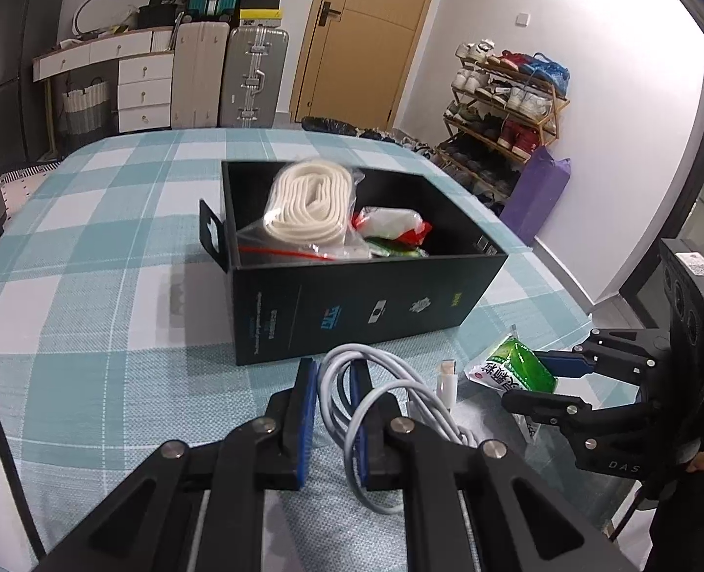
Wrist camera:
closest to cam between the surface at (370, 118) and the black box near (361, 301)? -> the black box near (361, 301)
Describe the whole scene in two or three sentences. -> A black gripper holds a coiled pale cable over a table covered with a checkered cloth, while another gripper on the right holds a small green packet. An open black container with a bagged bundle of white cord and other packaged items sits on the table. Behind it are suitcases, white drawers, a wooden door and a rack full of shoes.
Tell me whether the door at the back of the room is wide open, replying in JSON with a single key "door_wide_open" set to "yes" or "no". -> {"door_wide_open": "no"}
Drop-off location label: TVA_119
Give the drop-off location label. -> TVA_119
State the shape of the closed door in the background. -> Rectangular
